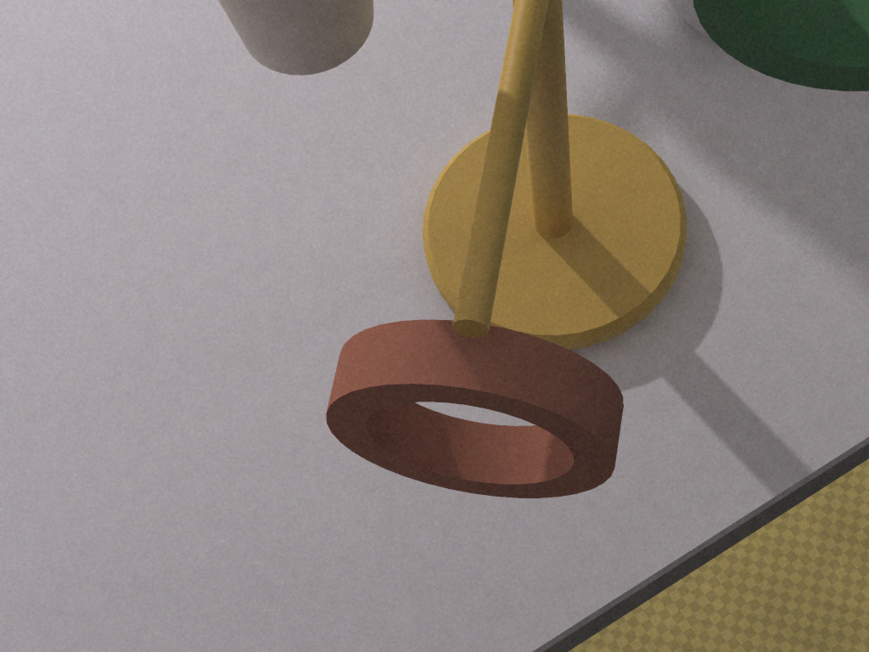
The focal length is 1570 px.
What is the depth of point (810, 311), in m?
0.731
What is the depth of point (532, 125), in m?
0.661
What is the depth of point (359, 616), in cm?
68.9
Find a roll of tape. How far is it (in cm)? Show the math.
Pixel: (479, 380)
Edges: (333, 382), (619, 434)
Size in the image = √((619 − 333)² + (434 − 382)²) = 291 px
Real size ≈ 10.2 cm
Distance from the camera = focal length × real size ÷ size in the image = 1570 × 10.2 ÷ 291 = 55.0 cm
